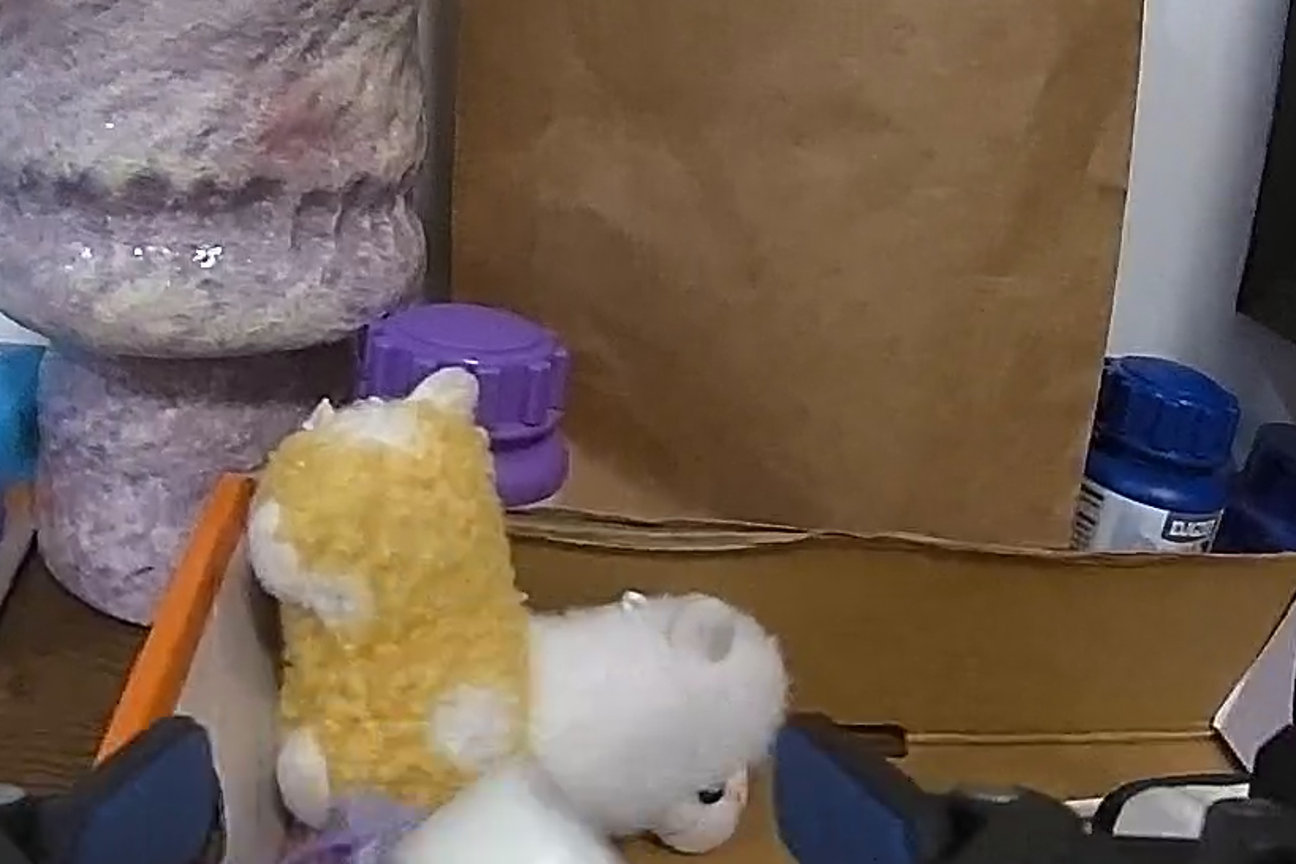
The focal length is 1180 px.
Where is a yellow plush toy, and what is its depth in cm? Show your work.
Pixel: (375, 526)
Edges: (282, 614), (513, 575)
Apparent size = √((513 - 282)² + (614 - 575)²) = 234 px
Physical size ≈ 5.0 cm
Depth = focal length · physical size / apparent size = 1180 · 5.0 / 234 = 25.2 cm
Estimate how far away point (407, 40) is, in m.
0.305
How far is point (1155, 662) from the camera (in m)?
0.310
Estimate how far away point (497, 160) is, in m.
0.338
